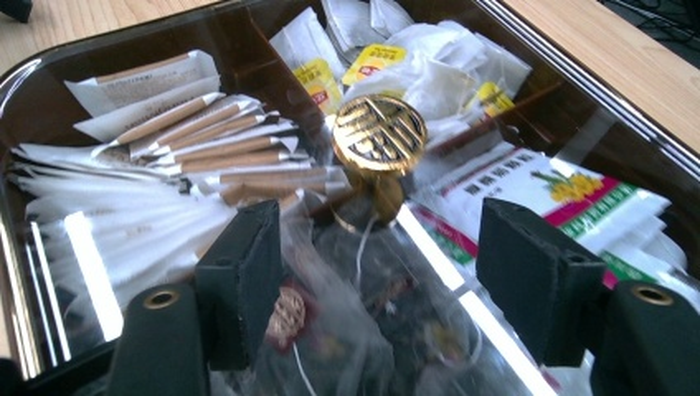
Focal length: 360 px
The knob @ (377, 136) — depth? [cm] Approximately 12.1 centimeters.
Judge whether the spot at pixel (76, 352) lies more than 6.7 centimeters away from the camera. Yes
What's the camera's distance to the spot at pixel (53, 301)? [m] 0.118 meters, roughly.
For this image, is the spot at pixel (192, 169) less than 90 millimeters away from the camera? No
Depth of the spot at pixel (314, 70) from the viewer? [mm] 196 millimeters, roughly.
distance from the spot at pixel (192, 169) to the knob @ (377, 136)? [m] Around 0.086 meters, point to point.
